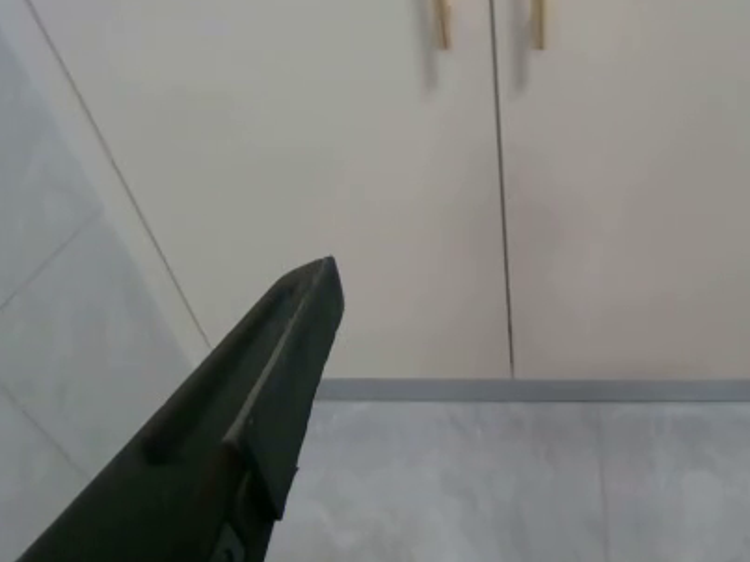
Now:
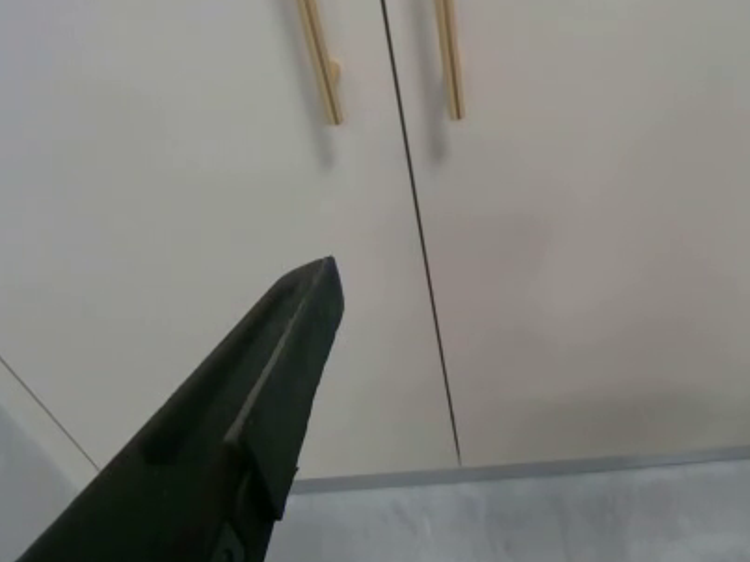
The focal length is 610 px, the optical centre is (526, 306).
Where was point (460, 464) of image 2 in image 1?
[513, 376]
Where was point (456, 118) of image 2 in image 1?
[539, 48]
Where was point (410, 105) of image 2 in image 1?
[503, 37]
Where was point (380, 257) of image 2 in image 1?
[465, 171]
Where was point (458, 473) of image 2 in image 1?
[511, 385]
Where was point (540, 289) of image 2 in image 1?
[595, 208]
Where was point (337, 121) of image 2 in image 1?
[445, 47]
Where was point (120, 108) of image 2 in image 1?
[279, 31]
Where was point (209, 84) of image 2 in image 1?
[349, 13]
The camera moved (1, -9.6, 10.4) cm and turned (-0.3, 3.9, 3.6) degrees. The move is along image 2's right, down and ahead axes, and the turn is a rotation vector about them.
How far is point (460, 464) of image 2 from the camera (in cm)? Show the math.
In image 1: (513, 376)
Lens distortion: small
With the camera's turn undone = (513, 376) rotated by (0.3, -3.9, -3.6) degrees = (476, 375)
Shift in y = 375 - 464 = -89 px
Pixels from centre = 375 - 306 = 69 px
Depth = (focal length · move down - pixels from centre · move ahead) / shift = (610 · (-9.6) - 69 · 10.4) / (-89) = (-5856 - 717.6) / (-89) = -6573.6 / (-89) = 73.9 cm
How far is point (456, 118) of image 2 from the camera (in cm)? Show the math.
In image 1: (539, 48)
Lens distortion: small
With the camera's turn undone = (539, 48) rotated by (0.3, -3.9, -3.6) degrees = (481, 45)
Shift in y = 45 - 118 = -73 px
Pixels from centre = 45 - 306 = -261 px
Depth = (focal length · move down - pixels from centre · move ahead) / shift = (610 · (-9.6) - (-261) · 10.4) / (-73) = (-5856 - (-2714.4)) / (-73) = -3141.6 / (-73) = 43.0 cm
